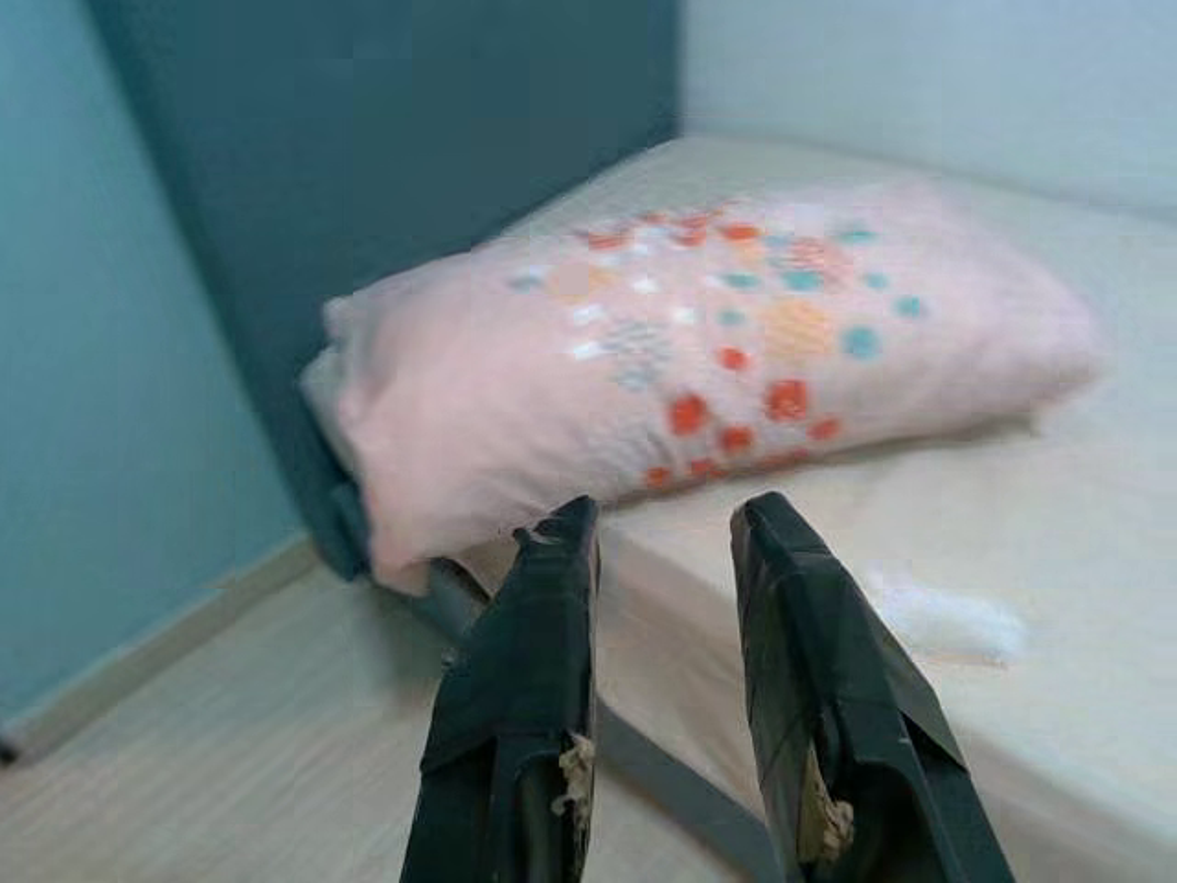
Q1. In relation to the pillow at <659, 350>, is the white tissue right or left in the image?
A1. right

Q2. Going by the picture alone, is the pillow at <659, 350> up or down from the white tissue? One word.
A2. up

